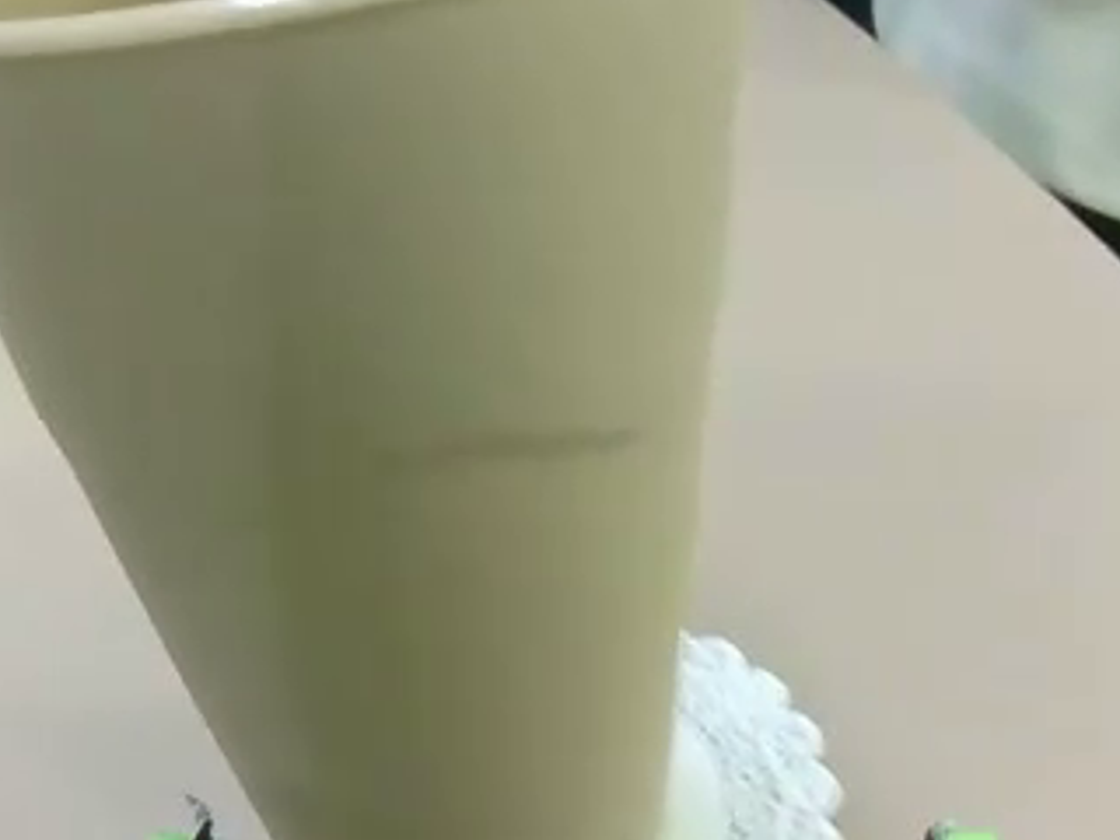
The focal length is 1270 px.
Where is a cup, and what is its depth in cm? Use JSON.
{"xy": [320, 110], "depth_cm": 8.3}
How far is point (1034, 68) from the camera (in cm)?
55.1
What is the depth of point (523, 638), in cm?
12.8
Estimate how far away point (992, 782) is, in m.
0.213
